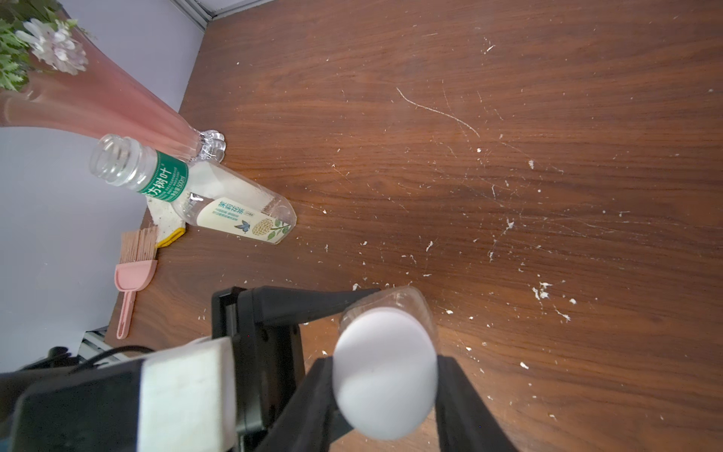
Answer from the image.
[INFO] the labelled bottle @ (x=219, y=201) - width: 6 centimetres
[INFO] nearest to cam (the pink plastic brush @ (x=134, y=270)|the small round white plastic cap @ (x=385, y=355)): the small round white plastic cap
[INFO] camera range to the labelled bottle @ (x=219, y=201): 28 centimetres
